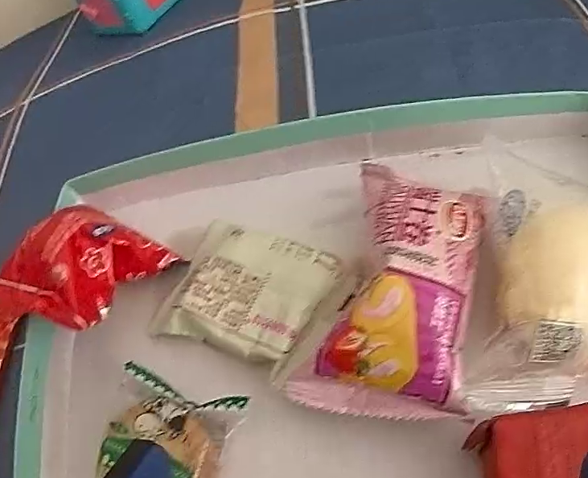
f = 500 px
For this image, is the cream bun at [572, 271] less than 0.18 m away from the camera? Return a boolean.

True

For this image, is the pink packet at [411, 295] less than 0.1 m away from the camera? Return a boolean.

False

For this image, is the pale packet at [250, 291] less than 0.47 m away from the camera? Return a boolean.

True

For this image, is the red bag at [73, 267] less than 0.4 m away from the camera? Return a boolean.

True

For this image, is pixel [125, 0] less than 0.67 m away from the camera? Return a boolean.

True

For this image, is pixel [281, 434] less than 0.43 m away from the camera? Return a boolean.

True

